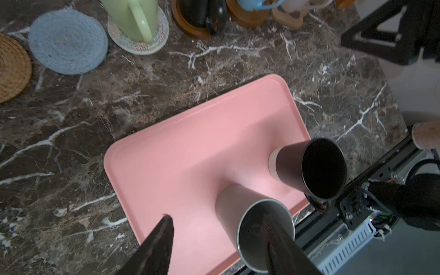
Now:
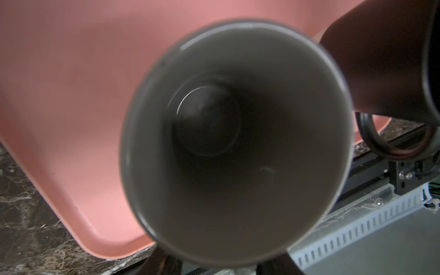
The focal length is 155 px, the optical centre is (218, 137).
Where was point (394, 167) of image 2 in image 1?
[341, 212]
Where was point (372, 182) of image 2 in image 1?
[332, 223]
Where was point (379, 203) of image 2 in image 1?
[340, 238]
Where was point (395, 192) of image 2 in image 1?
[348, 228]
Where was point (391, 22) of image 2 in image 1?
[294, 166]
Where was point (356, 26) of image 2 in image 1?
[286, 161]
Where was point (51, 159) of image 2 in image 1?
hidden
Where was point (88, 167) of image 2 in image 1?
hidden
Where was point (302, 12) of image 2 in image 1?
[266, 140]
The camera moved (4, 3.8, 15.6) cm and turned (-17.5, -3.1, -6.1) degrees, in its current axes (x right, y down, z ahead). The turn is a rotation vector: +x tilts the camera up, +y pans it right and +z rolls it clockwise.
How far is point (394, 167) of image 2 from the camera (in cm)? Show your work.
Match in image 1: (341, 212)
Lens distortion: small, but non-square pixels can throw off triangulation
Depth ≈ 21.9 cm
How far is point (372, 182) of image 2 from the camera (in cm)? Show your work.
Match in image 1: (332, 223)
Lens distortion: small, but non-square pixels can throw off triangulation
Depth ≈ 22.6 cm
